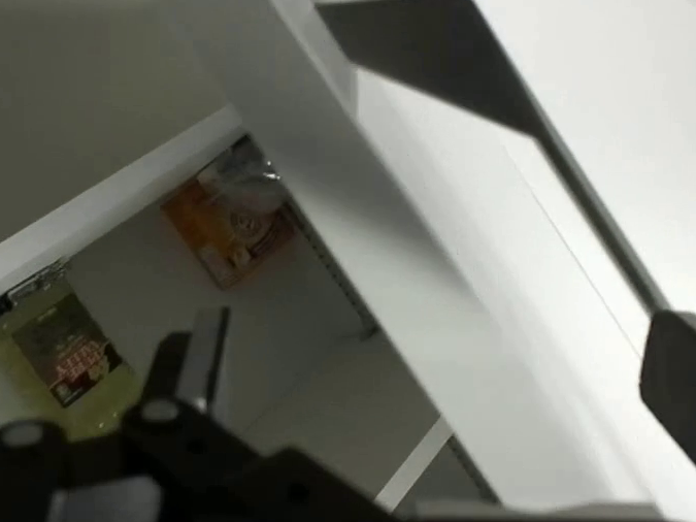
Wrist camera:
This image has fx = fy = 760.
Estimate the distance from the camera to the spot at pixel (407, 445). Give it in mm. Leave out the unit.

575

What is the distance between the camera and the spot at pixel (77, 467)? Give it in mm. Leave out the unit.

105

Which one is more distant from the lens: the spot at pixel (122, 341) or the spot at pixel (174, 453)?

spot at pixel (122, 341)

